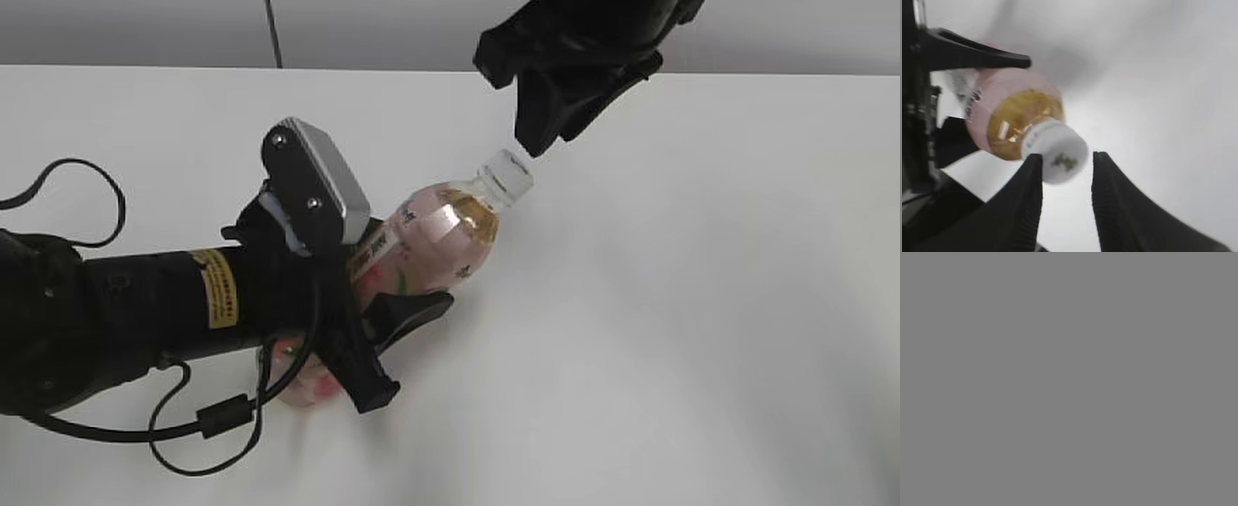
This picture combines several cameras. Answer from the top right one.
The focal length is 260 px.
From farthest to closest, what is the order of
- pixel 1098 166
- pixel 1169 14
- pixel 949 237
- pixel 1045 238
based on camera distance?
pixel 1045 238
pixel 1169 14
pixel 1098 166
pixel 949 237

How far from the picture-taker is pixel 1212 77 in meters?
0.282

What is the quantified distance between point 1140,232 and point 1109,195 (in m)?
0.021

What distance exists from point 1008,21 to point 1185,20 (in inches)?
7.67

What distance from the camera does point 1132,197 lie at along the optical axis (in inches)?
3.15

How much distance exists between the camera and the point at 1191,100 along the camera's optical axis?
289 mm

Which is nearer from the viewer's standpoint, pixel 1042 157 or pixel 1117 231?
pixel 1117 231

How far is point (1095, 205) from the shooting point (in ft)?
0.363

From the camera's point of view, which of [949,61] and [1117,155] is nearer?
[949,61]

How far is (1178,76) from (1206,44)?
0.142 feet

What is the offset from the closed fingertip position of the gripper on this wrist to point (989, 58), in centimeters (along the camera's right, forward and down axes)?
(-5.3, 5.0, -6.4)

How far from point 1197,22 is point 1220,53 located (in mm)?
41

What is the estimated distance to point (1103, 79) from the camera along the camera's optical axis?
296 millimetres

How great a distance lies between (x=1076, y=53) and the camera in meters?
0.294

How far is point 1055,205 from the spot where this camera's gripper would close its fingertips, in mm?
224

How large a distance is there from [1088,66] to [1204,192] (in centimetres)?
19.9

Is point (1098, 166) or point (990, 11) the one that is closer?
point (1098, 166)

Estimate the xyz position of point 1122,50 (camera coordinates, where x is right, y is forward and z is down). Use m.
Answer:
(0.058, 0.288, -0.074)

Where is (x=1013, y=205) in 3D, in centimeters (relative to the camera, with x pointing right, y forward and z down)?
(-1.7, 7.6, 2.6)

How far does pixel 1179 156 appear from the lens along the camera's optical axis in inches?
11.82

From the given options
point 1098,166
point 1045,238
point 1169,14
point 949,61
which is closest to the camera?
point 1098,166

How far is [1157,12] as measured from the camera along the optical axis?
0.278 m

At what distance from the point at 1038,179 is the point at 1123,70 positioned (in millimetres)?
218

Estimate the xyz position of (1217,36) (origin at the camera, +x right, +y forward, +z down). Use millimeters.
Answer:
(155, 275, -85)

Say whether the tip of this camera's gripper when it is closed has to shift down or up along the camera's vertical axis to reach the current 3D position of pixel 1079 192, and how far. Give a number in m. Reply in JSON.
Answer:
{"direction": "down", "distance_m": 0.069}

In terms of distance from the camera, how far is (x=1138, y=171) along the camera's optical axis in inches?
12.14

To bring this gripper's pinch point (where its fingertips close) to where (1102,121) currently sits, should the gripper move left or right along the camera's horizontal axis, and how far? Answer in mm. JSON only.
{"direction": "right", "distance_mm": 39}
